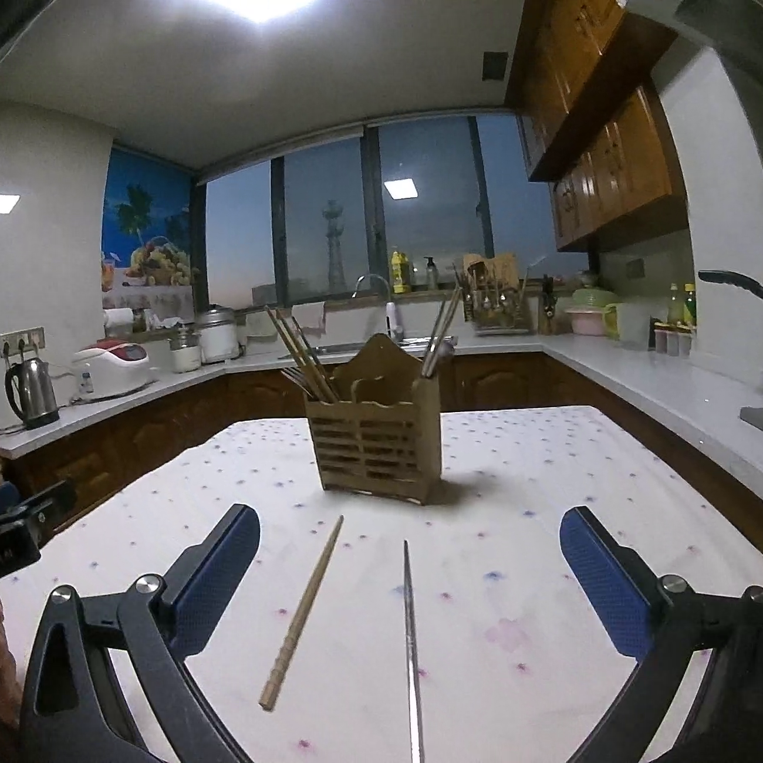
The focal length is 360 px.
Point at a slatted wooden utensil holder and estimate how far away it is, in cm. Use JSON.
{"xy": [378, 441], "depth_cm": 39.4}
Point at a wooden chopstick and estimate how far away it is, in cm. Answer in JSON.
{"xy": [270, 692], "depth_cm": 15.8}
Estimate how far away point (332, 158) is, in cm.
192.7
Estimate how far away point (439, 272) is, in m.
1.952
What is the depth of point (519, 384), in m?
1.385
